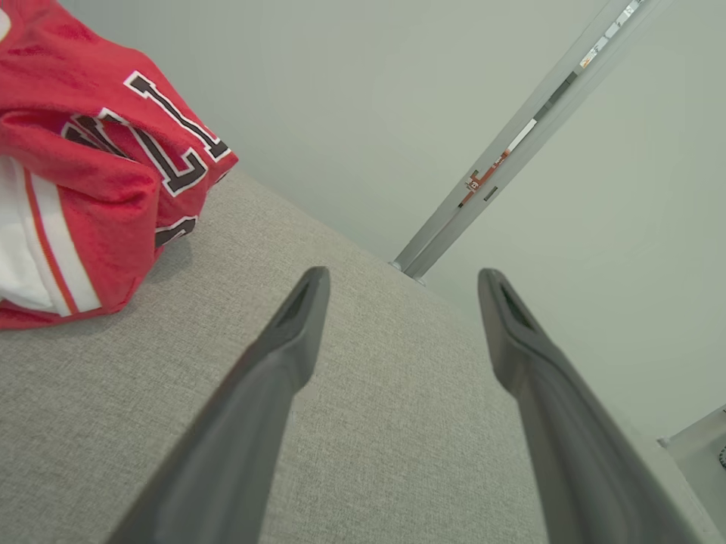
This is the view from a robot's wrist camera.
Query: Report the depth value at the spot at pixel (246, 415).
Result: 67 mm
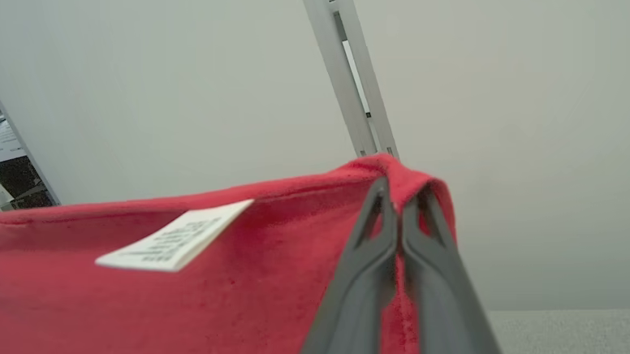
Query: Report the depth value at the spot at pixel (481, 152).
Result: 625 mm
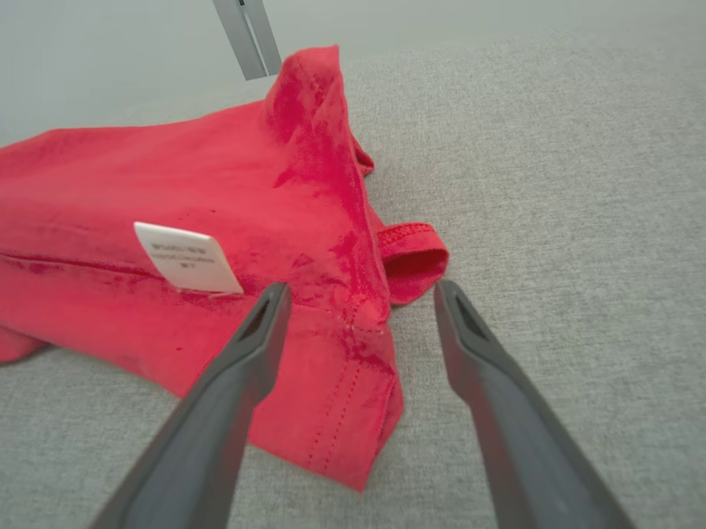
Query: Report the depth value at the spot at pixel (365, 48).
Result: 608 mm
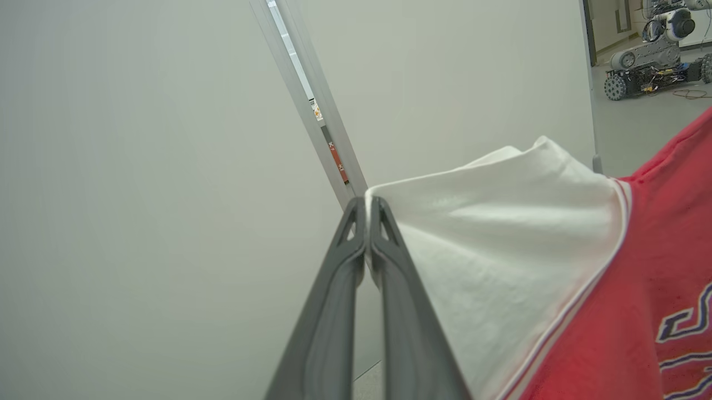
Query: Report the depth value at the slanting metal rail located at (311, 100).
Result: 589 mm
